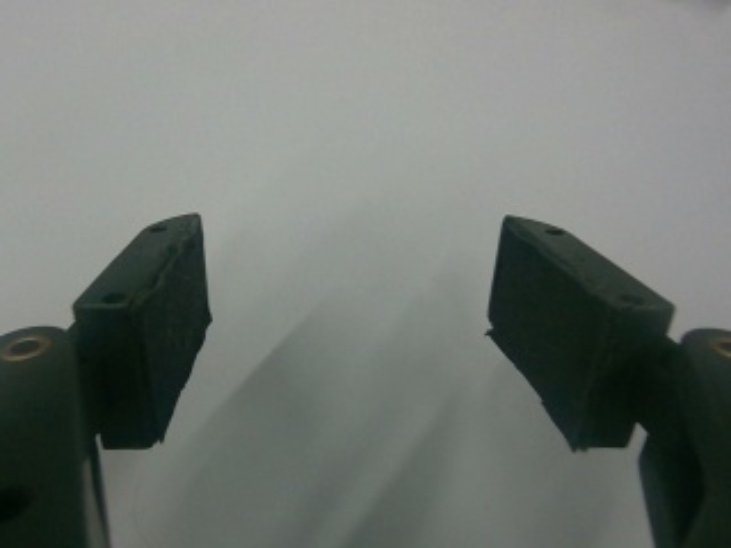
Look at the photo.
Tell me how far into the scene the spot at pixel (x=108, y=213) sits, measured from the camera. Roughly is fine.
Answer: 139 mm
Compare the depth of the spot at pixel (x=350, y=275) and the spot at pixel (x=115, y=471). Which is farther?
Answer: the spot at pixel (x=350, y=275)
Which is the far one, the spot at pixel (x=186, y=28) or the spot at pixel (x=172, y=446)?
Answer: the spot at pixel (x=186, y=28)
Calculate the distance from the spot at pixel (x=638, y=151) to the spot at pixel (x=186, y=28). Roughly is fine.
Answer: 164 mm
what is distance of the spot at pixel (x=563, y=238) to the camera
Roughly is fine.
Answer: 95 mm
